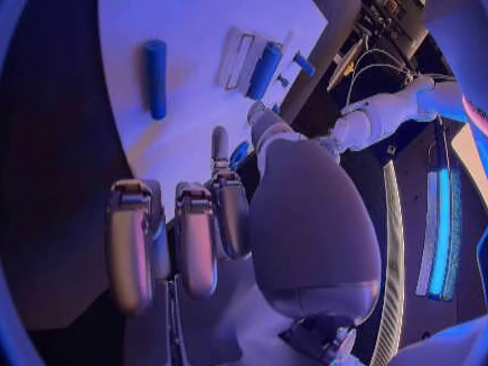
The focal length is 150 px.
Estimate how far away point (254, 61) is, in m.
0.16
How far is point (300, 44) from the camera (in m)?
0.24
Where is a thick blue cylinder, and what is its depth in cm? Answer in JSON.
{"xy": [155, 50], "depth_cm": 7.1}
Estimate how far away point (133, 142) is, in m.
0.12
